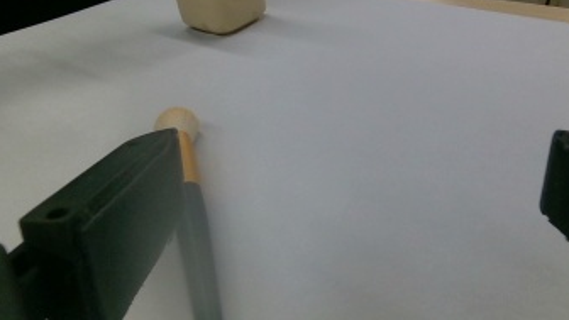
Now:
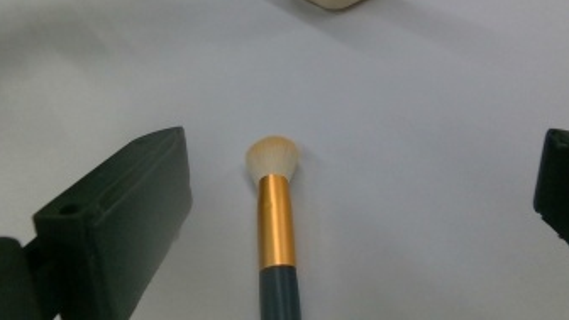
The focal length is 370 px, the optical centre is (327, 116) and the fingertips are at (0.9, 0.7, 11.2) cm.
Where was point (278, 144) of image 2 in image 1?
[179, 112]
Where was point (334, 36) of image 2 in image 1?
[226, 50]
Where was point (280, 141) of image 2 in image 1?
[181, 110]
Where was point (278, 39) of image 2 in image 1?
[179, 59]
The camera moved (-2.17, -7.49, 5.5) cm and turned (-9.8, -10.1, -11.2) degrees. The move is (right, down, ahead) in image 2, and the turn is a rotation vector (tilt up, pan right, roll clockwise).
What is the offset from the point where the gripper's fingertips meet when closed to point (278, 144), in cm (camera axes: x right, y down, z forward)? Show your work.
Same point in image 1: (179, 112)
Lens distortion: small
Corrected for the turn = (179, 112) rotated by (9.8, 10.1, 11.2) degrees = (257, 28)
Disparity in y = 28 - 144 = -116 px
Pixels from centre = 28 - 116 = -88 px
Depth = (focal length * move down - pixels from centre * move ahead) / disparity = (370 * (-7.49) - (-88) * 5.5) / (-116) = (-2771.3 - (-484)) / (-116) = -2287.3 / (-116) = 19.7 cm
Right of the camera = (x - centre x) * depth / focal length = (278 - 327) * 19.7 / 370 = -2.6 cm
Down from the camera = (y - centre y) * depth / focal length = (144 - 116) * 19.7 / 370 = 1.5 cm
From the fingertips = (right, down, depth) - fingertips = (-2.6, 1.5, 19.7) - (0.9, 0.7, 11.2) = (-3.5, 0.8, 8.5) cm
Between the fingers? no
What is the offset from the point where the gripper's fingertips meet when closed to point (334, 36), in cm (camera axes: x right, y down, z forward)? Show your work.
Same point in image 1: (226, 50)
Lens distortion: small
Corrected for the turn = (226, 50) rotated by (9.8, 10.1, 11.2) degrees = (311, -28)
Disparity in y = -28 - 36 = -64 px
Pixels from centre = -28 - 116 = -144 px
Depth = (focal length * move down - pixels from centre * move ahead) / disparity = (370 * (-7.49) - (-144) * 5.5) / (-64) = (-2771.3 - (-792)) / (-64) = -1979.3 / (-64) = 30.9 cm
Right of the camera = (x - centre x) * depth / focal length = (334 - 327) * 30.9 / 370 = 0.6 cm
Down from the camera = (y - centre y) * depth / focal length = (36 - 116) * 30.9 / 370 = -6.7 cm
From the fingertips = (right, down, depth) - fingertips = (0.6, -6.7, 30.9) - (0.9, 0.7, 11.2) = (-0.3, -7.4, 19.7) cm
Between the fingers? no
